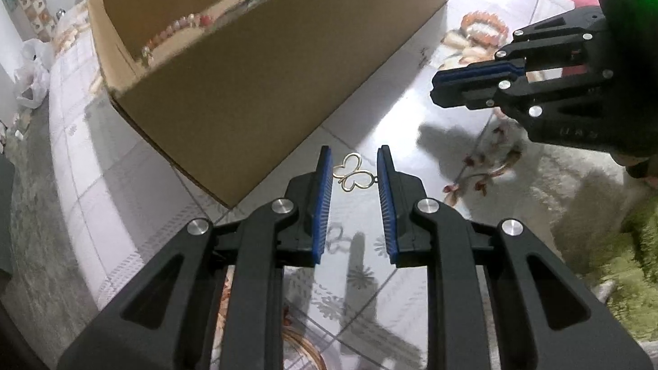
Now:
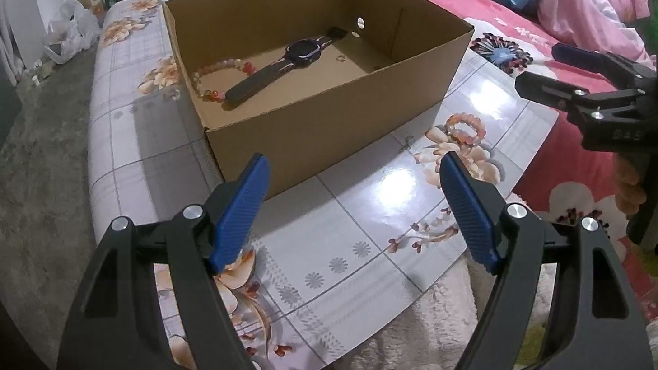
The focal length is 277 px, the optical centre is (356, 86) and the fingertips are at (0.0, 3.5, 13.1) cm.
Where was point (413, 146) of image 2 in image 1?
[432, 58]
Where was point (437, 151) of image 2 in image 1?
[462, 59]
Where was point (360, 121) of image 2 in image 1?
[356, 30]
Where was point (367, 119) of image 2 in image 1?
[365, 27]
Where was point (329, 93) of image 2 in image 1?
out of view
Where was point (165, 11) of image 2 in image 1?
out of view
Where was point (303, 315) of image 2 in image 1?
[360, 329]
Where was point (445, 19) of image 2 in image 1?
out of view
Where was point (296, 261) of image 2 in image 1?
[329, 257]
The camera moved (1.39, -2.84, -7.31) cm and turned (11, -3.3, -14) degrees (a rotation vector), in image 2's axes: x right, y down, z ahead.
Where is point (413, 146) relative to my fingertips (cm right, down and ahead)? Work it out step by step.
Same point in image 1: (432, 58)
Lens distortion: small
With the camera's turn undone = (432, 58) rotated by (-11, 3.3, 14) degrees = (448, 133)
Disparity in x = 448 - 413 = 35 px
Pixels from centre = 448 - 356 = 92 px
Depth = (focal length * move right - pixels from centre * move ahead) / disparity = (277 * 1.39 - 92 * (-7.31)) / 35 = (385.03 - (-672.52)) / 35 = 1057.55 / 35 = 30.2 cm
Right of the camera: about 6.4 cm
Down from the camera: about 6.7 cm
Offset = (right, down, depth) - fingertips = (6.4, 6.7, 30.2) - (0.0, 3.5, 13.1) = (6.4, 3.2, 17.1) cm
Is that point where the fingertips would close? no
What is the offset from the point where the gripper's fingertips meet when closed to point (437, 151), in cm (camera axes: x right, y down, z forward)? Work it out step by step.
Same point in image 1: (462, 59)
Lens distortion: small
With the camera's turn undone = (462, 59) rotated by (-11, 3.3, 14) degrees = (479, 141)
Disparity in x = 479 - 437 = 42 px
Pixels from centre = 479 - 356 = 123 px
Depth = (focal length * move right - pixels from centre * move ahead) / disparity = (277 * 1.39 - 123 * (-7.31)) / 42 = (385.03 - (-899.13)) / 42 = 1284.16 / 42 = 30.6 cm
Right of the camera: about 9.4 cm
Down from the camera: about 7.4 cm
Offset = (right, down, depth) - fingertips = (9.4, 7.4, 30.6) - (0.0, 3.5, 13.1) = (9.4, 3.9, 17.5) cm
Is that point where the fingertips would close? no
